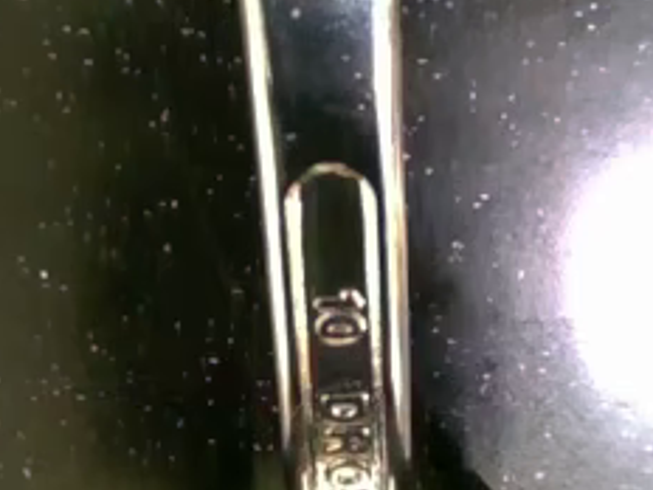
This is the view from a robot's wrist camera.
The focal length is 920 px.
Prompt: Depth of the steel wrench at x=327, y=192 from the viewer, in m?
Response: 0.077

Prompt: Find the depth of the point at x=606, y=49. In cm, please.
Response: 8.2

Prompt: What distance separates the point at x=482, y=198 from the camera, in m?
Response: 0.088

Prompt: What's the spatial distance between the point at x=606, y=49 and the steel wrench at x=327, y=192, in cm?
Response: 2.9

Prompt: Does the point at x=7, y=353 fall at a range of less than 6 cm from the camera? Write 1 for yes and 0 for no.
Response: 0

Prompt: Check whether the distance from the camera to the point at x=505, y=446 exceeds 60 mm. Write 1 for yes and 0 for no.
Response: 1

